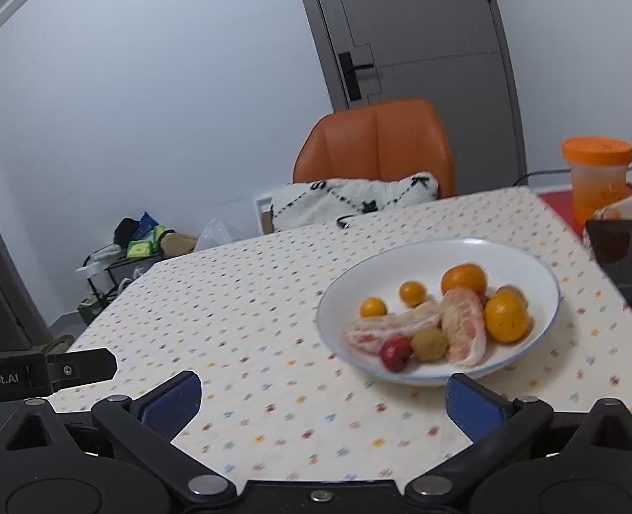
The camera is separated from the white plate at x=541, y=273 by 0.29 m.
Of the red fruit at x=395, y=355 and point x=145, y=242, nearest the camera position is the red fruit at x=395, y=355.
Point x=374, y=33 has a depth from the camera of 1.53 m.
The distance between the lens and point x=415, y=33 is 1.51 m.
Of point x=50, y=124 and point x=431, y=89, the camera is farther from point x=50, y=124.
